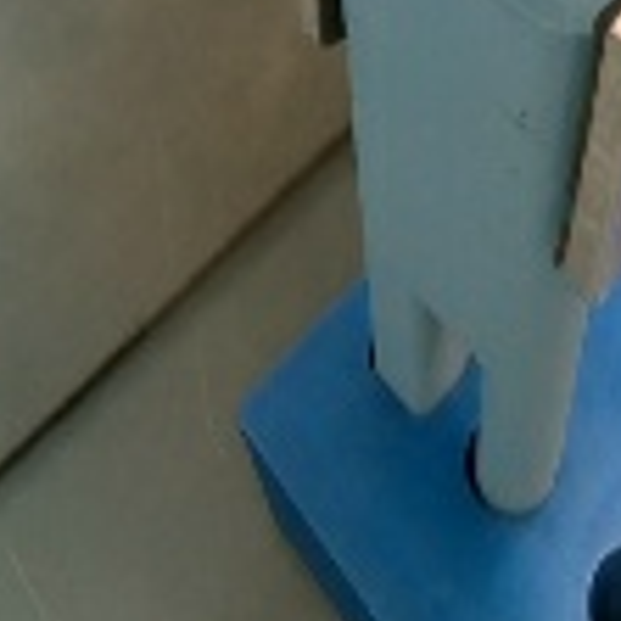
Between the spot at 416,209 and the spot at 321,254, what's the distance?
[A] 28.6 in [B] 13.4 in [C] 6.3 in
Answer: C
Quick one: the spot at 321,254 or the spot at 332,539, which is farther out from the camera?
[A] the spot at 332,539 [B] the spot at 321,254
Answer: B
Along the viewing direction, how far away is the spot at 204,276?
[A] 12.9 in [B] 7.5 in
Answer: A
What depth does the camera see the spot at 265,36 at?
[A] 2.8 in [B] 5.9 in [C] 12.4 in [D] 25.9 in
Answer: C
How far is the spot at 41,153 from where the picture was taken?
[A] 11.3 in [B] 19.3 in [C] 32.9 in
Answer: A
